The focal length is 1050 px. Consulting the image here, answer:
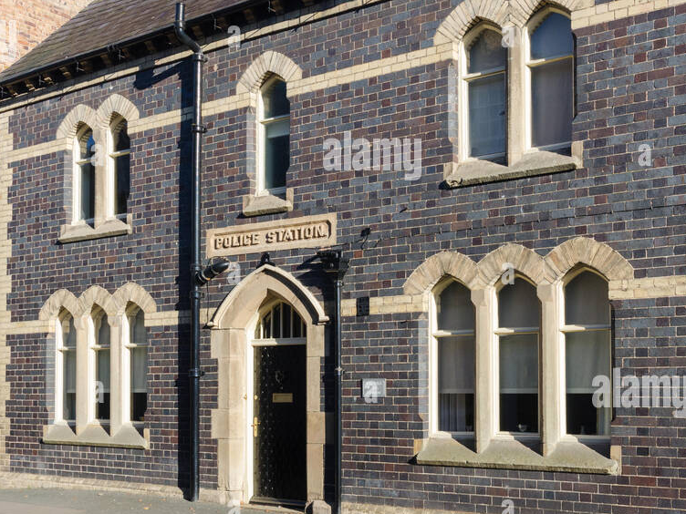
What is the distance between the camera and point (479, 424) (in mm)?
12597

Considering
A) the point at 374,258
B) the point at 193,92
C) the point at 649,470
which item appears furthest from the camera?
the point at 193,92

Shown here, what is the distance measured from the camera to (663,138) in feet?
36.9

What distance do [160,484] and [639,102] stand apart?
30.7 feet

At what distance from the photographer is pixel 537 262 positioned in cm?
1210

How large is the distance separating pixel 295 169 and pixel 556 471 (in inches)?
223

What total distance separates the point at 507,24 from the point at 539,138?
4.77 feet

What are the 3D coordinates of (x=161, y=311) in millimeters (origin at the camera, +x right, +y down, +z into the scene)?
(-2846, 844, 16564)

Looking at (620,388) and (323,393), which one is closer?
(620,388)

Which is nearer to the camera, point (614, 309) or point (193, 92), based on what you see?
point (614, 309)

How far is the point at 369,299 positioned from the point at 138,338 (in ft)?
16.7

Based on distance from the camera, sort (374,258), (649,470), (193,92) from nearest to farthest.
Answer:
(649,470) → (374,258) → (193,92)

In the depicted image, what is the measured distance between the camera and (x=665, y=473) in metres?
11.0

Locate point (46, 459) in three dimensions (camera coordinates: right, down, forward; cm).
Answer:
(-502, 343, 1816)

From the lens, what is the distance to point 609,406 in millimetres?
11594

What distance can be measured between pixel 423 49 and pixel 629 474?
582 cm

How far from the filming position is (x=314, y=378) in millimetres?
14411

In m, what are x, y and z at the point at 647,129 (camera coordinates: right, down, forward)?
(3.34, -1.40, 11.37)

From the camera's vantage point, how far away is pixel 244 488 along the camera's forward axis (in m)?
15.5

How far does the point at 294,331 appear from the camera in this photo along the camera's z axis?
1532 cm

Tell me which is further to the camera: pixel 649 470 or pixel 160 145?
pixel 160 145

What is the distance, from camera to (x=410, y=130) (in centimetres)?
1351

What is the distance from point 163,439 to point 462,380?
5.46 metres
